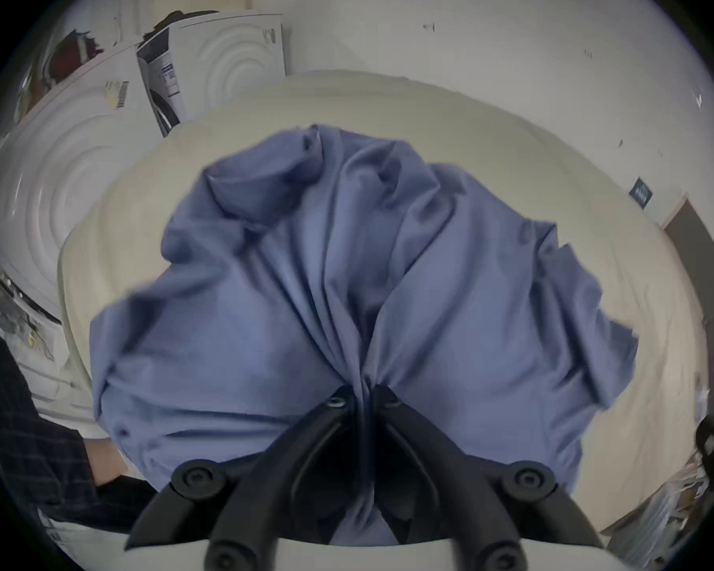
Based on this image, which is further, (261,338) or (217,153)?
(217,153)

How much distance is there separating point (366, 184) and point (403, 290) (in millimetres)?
84

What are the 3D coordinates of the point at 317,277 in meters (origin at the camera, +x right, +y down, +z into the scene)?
(-0.022, -0.005, 0.126)

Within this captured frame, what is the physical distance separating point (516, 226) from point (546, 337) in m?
0.103

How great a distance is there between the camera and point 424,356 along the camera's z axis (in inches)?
4.87

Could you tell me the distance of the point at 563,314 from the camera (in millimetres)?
135

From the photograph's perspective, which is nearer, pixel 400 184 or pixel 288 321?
pixel 288 321

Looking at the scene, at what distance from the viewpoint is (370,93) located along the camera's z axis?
412 mm

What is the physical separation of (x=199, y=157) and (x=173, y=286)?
245 mm

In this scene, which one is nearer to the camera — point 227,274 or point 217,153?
point 227,274

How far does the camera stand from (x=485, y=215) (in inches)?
6.35

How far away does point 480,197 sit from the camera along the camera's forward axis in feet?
0.557

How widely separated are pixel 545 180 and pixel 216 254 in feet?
1.616

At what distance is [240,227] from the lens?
13.3 cm

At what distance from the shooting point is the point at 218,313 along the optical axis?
0.116 metres

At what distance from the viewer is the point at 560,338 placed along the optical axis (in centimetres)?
12.8

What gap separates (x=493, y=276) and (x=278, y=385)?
0.517 feet

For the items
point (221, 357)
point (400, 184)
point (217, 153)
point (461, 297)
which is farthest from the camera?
point (217, 153)

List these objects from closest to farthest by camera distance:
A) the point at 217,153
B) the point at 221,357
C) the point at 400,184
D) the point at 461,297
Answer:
the point at 221,357
the point at 461,297
the point at 400,184
the point at 217,153

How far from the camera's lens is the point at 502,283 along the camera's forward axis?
0.144 metres

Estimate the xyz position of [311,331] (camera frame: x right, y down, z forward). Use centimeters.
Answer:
(-2.5, 2.5, 11.9)

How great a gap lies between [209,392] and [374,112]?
1.527ft

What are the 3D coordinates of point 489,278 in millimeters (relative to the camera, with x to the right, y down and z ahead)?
(94, -5, 142)
